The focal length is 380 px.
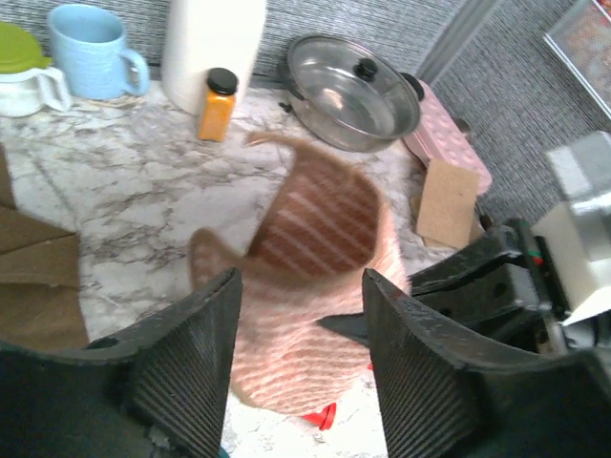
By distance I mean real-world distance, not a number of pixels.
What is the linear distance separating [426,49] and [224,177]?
604 millimetres

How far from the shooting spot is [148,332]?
82mm

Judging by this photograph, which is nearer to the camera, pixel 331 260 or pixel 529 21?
pixel 331 260

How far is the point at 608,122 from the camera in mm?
618

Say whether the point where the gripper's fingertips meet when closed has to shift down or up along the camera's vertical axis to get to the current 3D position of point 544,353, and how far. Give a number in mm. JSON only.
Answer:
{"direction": "down", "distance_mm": 39}

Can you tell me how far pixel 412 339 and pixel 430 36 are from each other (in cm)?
91.3

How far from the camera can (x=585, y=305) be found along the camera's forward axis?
17.0 cm

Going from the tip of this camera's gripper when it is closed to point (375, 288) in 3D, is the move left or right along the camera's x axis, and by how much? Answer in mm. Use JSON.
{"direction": "right", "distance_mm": 30}

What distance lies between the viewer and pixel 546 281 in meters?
0.186

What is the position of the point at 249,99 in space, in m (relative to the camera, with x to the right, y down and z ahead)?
(-0.100, -0.234, 0.668)

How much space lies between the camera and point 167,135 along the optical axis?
554 mm

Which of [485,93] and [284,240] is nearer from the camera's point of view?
[284,240]

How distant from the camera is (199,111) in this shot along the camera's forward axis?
1.841ft

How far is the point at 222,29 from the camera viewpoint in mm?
486

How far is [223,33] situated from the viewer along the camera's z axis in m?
0.491

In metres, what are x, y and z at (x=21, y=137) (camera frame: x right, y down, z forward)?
(-0.355, -0.116, 0.463)

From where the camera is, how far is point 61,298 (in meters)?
0.358

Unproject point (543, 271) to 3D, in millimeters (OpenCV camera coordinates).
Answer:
(121, 21, 189)

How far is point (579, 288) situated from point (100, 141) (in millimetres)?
546

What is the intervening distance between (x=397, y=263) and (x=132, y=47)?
0.612 metres

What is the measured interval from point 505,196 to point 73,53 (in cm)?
79.7

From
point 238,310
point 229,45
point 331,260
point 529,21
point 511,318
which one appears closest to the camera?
point 238,310

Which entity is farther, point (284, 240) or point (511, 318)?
point (284, 240)

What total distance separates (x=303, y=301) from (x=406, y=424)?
0.428 feet

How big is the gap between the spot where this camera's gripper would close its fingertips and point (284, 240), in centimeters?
10.4

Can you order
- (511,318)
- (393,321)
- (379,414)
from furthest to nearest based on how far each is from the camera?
(379,414), (511,318), (393,321)

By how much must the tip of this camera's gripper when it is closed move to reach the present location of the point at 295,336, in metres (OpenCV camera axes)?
(0.000, 0.053, 0.101)
